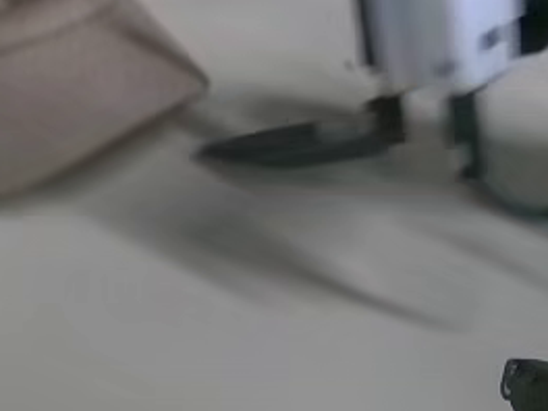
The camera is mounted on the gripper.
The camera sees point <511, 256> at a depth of 33.7 cm.
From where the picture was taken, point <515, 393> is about 9.8 cm away.
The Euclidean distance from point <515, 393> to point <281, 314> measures 20.0 cm.
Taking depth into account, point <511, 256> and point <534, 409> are 25.0 cm apart.
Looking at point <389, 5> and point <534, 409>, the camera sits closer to point <534, 409>.
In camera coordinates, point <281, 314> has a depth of 29.6 cm.
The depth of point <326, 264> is 31.7 cm.
